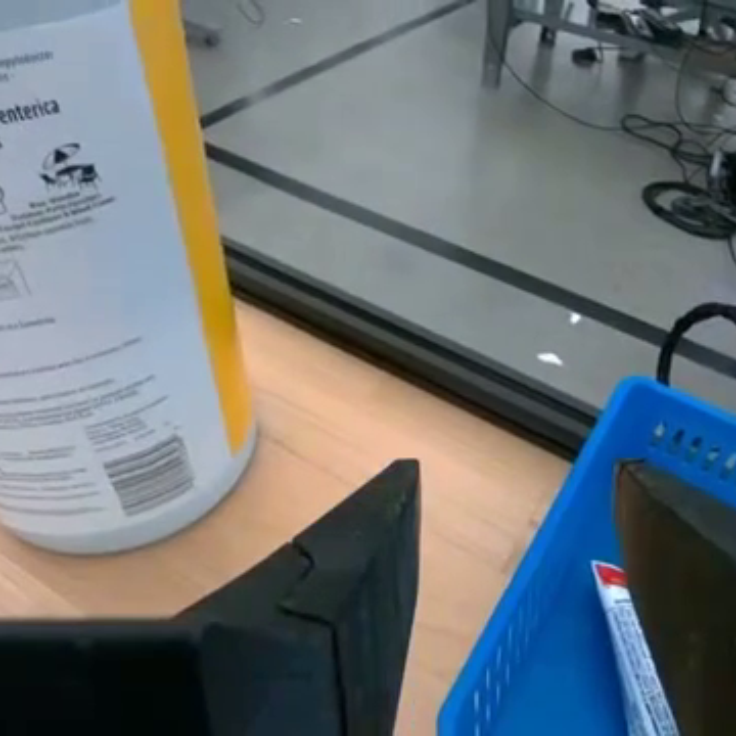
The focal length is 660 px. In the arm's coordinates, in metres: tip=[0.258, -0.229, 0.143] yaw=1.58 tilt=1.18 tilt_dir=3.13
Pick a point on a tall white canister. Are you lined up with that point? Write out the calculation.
Tall white canister: at (21, 268)
Where the gripper would land if lowered straight down: (472, 702)
Error right in the picture ~ -0.112 m
Error up in the picture ~ 0.061 m
Picture right, in the arm's axes = (cos(yaw), sin(yaw)) = (cos(1.58), sin(1.58)) = (-0.009, 1.000)
Picture up, in the arm's axes = (-sin(yaw), cos(yaw)) = (-1.000, -0.009)
Move = error right * picture right + error up * picture up = -0.112 * (-0.009, 1.000) + 0.061 * (-1.000, -0.009) = (-0.060, -0.113) m
Target = tip + move = (0.258, -0.229) + (-0.060, -0.113) = (0.198, -0.342) m
Distance to move = sqrt((-0.060)**2 + (-0.113)**2) = 0.128 m
Lined up (within 0.02 m)? 0.128 >= 0.02, so no
